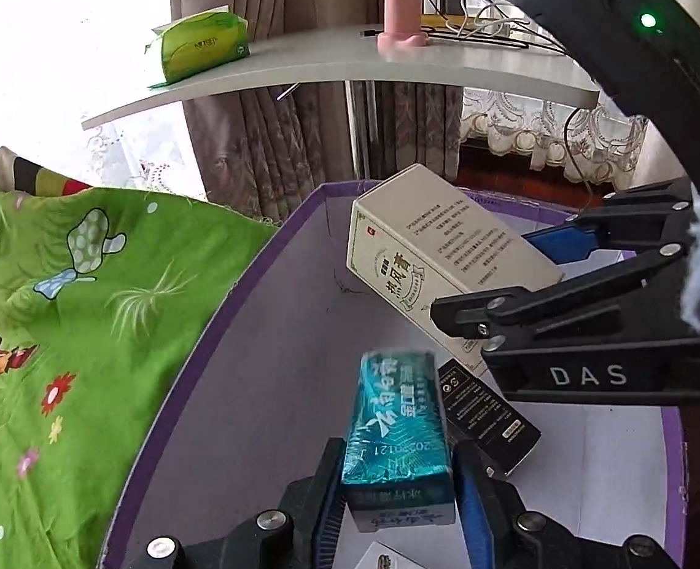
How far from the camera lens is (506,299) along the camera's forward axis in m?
0.12

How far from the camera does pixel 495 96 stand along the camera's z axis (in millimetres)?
1277

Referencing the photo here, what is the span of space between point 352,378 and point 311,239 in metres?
0.11

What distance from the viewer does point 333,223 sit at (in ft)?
1.03

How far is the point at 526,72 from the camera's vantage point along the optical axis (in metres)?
0.26

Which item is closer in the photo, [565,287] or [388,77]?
[565,287]

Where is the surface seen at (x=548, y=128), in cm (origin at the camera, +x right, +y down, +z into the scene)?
(71.8, -62.5, 121.2)

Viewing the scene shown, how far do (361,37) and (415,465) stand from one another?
585 millimetres

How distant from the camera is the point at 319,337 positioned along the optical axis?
0.33m

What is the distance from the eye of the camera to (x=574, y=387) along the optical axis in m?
0.08

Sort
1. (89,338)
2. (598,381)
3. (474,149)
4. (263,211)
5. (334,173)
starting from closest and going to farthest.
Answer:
(598,381) → (89,338) → (263,211) → (334,173) → (474,149)

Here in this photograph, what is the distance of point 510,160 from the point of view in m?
1.41

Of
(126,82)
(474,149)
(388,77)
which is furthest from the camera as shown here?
(474,149)

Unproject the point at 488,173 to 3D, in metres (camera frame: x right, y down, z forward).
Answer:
(0.564, -0.486, 1.481)

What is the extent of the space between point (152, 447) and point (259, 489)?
112mm

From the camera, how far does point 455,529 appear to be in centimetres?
19.8

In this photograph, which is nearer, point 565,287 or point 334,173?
point 565,287

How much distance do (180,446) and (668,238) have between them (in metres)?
0.22

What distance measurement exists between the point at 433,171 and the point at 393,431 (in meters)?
1.41

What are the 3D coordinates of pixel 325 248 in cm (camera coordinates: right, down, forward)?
(-2.1, -3.1, 32.2)

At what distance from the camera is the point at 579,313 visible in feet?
0.27

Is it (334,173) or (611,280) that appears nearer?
(611,280)

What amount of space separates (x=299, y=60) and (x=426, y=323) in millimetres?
319
